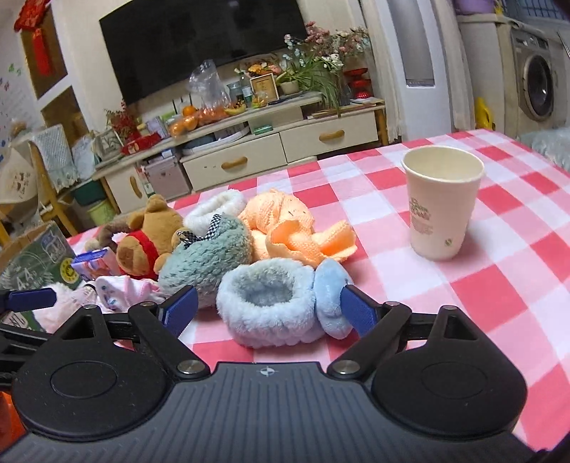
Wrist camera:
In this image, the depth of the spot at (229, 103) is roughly 1236 millimeters.
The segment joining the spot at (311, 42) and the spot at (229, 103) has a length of 577 millimeters.
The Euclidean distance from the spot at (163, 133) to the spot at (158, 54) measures 488 millimeters.
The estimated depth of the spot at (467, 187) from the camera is 138 millimeters.
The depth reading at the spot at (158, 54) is 1170 millimeters.
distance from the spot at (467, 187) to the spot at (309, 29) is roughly 1486 millimeters
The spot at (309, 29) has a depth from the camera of 1162 millimeters.
